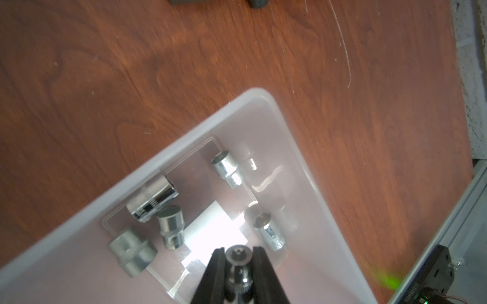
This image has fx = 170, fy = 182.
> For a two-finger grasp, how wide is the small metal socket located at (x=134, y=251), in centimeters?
2.4
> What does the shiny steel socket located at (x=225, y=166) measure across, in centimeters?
1.5
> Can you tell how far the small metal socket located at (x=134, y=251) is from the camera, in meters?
0.101
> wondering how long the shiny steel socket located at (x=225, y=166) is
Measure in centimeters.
2.8
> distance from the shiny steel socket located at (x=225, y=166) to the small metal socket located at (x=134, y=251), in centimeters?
7.3
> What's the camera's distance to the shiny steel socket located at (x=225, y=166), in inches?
4.9
